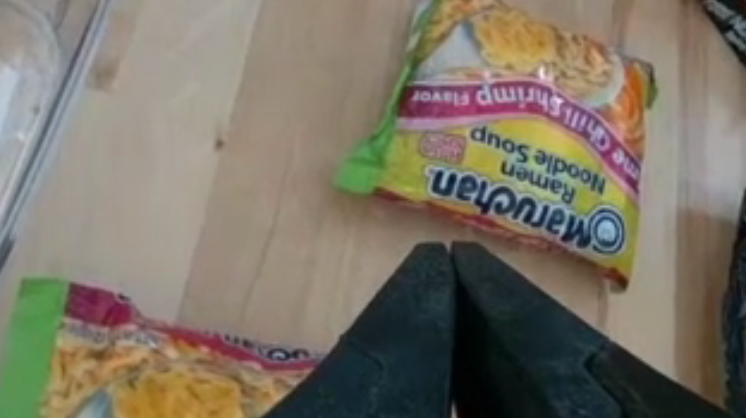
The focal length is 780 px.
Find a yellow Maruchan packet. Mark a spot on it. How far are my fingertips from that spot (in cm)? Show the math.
Where the fingertips would meet: at (454, 291), depth ~ 11.0 cm
Yellow Maruchan packet: at (505, 146), depth ~ 32.1 cm
Ahead = object depth - fingertip depth = 32.1 - 11.0 = 21.1 cm
Right of the fingertips ~ 4.1 cm
Down from the fingertips ~ -2.3 cm
Total distance = sqrt(ahead**2 + right**2 + down**2) = sqrt(21.1**2 + 4.1**2 + (-2.3)**2) = 21.6 cm
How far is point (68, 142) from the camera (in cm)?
28.1
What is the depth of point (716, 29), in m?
0.460
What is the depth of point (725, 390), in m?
0.363
